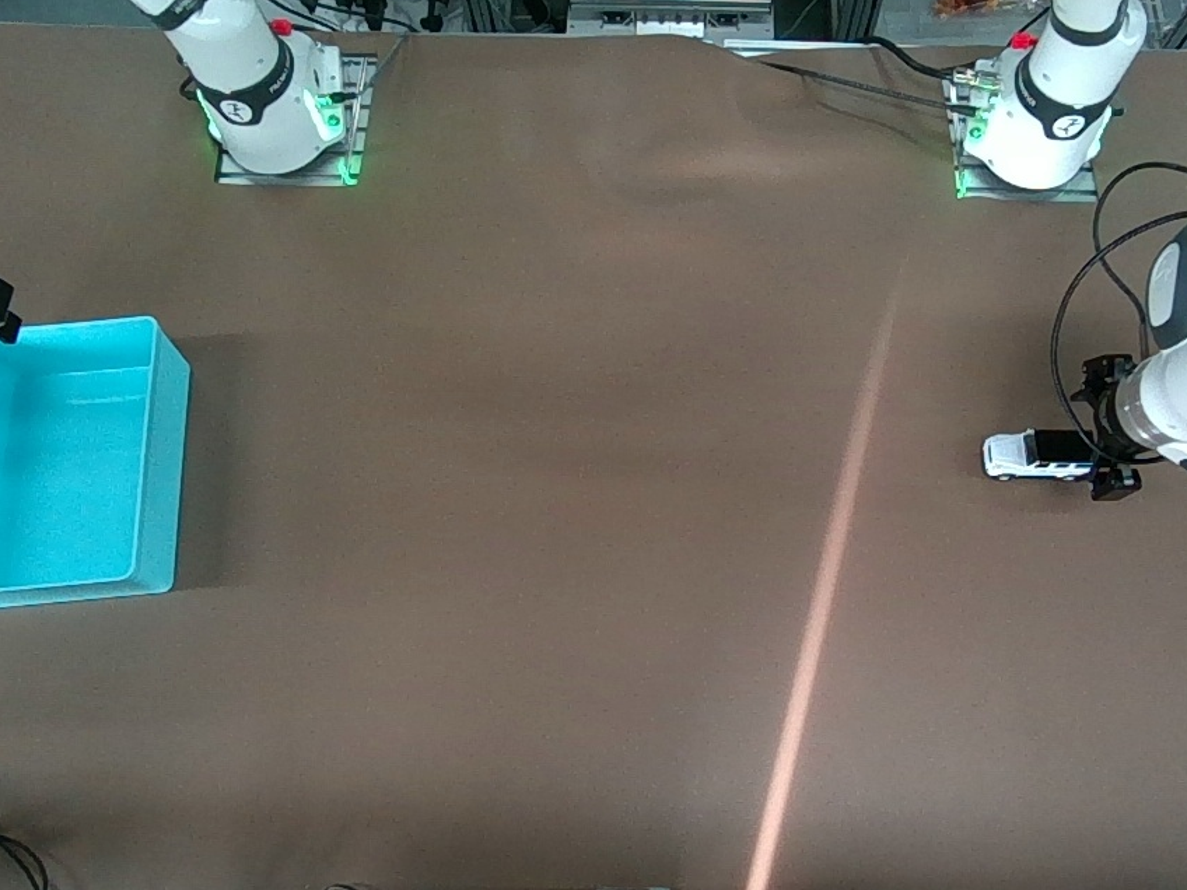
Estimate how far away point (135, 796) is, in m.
0.993
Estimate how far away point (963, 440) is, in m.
1.127
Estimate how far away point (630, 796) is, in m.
0.997
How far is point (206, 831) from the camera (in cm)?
98.3
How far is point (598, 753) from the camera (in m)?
1.012
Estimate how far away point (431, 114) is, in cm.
128.4
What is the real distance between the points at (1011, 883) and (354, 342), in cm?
99.6
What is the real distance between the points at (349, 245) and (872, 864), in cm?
99.7
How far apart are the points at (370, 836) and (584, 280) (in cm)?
72.0
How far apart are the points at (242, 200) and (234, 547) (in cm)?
49.1
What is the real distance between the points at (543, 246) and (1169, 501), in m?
0.849
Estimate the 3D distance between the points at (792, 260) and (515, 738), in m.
0.700
